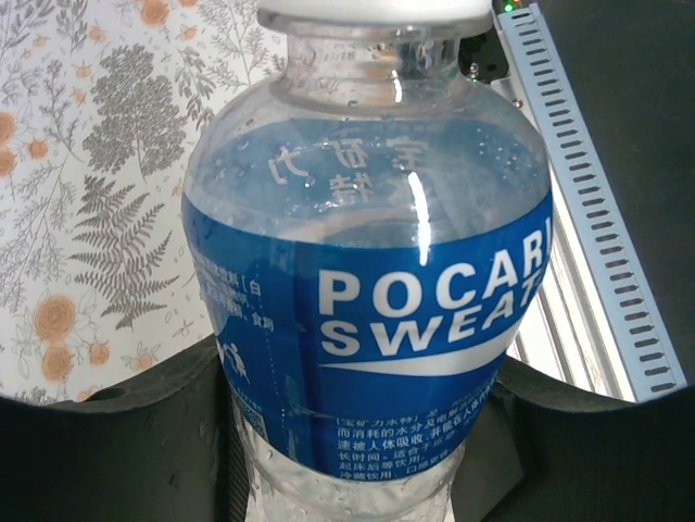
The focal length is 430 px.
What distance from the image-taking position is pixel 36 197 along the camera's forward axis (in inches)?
16.20

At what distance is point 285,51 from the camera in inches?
16.69

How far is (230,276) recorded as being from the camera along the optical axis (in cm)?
5.8

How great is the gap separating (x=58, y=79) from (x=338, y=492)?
52.6 centimetres

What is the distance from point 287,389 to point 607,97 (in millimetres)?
437

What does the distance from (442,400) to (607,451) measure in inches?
0.82

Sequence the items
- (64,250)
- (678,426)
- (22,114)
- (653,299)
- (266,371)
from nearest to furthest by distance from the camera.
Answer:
(678,426), (266,371), (653,299), (64,250), (22,114)

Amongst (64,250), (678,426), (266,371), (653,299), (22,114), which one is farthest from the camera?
(22,114)

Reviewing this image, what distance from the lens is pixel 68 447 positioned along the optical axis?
4.5cm

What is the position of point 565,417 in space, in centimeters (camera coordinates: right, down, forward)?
(3.0, 2.1, 5.8)

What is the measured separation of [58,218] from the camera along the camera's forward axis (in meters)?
0.404

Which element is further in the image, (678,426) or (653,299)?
(653,299)

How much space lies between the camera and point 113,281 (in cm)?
38.4

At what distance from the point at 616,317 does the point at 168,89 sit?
0.460 m

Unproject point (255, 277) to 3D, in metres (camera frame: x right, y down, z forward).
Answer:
(-0.011, 0.002, 0.055)

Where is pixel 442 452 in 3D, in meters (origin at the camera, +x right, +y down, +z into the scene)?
(0.017, 0.033, 0.074)

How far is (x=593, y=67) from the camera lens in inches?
15.34

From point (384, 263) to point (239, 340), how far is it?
29 millimetres

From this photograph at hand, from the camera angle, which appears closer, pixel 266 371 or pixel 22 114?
pixel 266 371

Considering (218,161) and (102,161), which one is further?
(102,161)

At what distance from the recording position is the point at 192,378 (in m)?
0.080

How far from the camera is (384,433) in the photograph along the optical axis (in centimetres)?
6.3

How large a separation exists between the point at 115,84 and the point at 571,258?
1.536 ft
